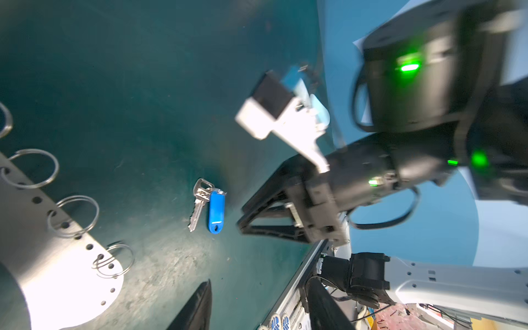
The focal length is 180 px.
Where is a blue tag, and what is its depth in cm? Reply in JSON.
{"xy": [217, 202], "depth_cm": 21.2}
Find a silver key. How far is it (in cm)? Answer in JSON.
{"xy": [202, 189], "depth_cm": 20.3}
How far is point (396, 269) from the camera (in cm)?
34.3
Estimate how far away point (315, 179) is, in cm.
14.9
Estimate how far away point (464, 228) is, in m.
0.51
